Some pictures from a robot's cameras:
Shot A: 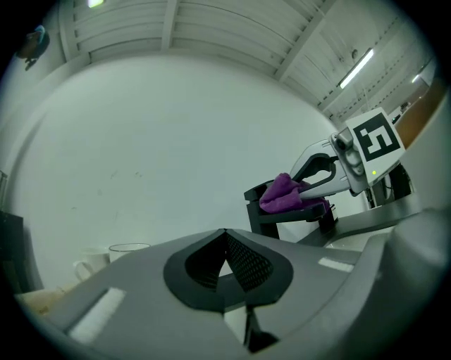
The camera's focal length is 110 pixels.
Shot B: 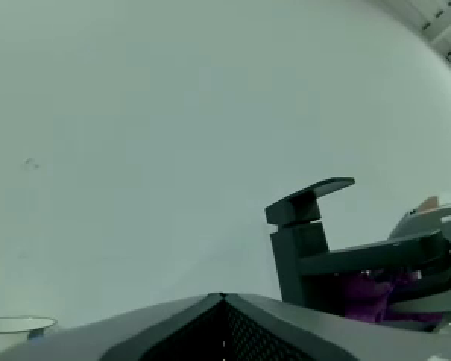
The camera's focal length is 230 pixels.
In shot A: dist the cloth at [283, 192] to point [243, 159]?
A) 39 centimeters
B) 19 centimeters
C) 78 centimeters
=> B
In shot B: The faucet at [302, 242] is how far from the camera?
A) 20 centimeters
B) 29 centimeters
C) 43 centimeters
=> A
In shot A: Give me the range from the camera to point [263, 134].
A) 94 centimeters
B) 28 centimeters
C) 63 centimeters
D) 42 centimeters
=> D
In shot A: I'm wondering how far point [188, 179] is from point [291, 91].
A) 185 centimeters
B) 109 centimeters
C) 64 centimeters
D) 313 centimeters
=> A
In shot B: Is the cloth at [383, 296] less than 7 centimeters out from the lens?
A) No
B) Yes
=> A
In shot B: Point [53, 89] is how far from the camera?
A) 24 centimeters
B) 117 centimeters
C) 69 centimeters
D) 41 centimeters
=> A
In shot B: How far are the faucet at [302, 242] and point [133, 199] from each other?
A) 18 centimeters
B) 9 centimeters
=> A
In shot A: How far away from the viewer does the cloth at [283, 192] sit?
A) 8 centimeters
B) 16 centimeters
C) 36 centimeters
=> B
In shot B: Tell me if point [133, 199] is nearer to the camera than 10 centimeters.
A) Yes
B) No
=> B
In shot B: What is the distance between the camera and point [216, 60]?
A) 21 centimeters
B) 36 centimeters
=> B
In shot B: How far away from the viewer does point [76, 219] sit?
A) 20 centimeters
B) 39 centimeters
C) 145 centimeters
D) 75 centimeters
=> A
